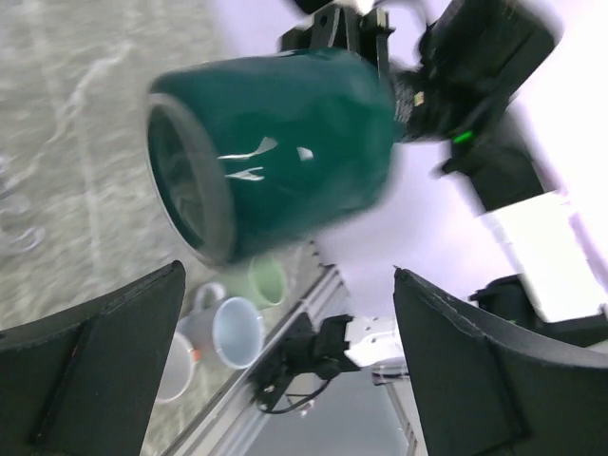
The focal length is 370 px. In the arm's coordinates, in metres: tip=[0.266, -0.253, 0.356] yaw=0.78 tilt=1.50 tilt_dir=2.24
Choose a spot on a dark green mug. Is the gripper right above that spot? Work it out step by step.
Dark green mug: pixel (269, 146)
Spot straight below the gripper: left of the picture
Gap right in the picture ≈ -0.040 m, ignoring height (the point only appears right of the landing spot because of the viewpoint)
Gap up in the picture ≈ 0.026 m
Picture right, in the arm's axes = (cos(yaw), sin(yaw)) = (cos(0.78), sin(0.78)) = (0.711, 0.703)
Picture up, in the arm's axes = (-sin(yaw), cos(yaw)) = (-0.703, 0.711)
Move = gap right × picture right + gap up × picture up = -0.040 × (0.711, 0.703) + 0.026 × (-0.703, 0.711) = (-0.047, -0.010) m
New position = tip + move = (0.266, -0.253) + (-0.047, -0.010) = (0.219, -0.263) m
Distance to move = √((-0.047)² + (-0.010)²) = 0.048 m
Lined up (within 0.02 m)? 0.048 ≥ 0.02, so no
